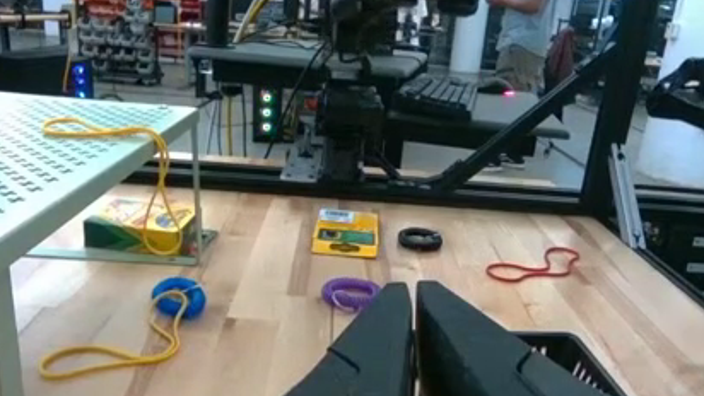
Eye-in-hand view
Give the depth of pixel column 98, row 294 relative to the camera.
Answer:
479 millimetres
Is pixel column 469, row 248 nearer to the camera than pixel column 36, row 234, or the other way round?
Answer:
pixel column 36, row 234
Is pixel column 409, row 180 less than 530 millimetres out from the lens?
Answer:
no
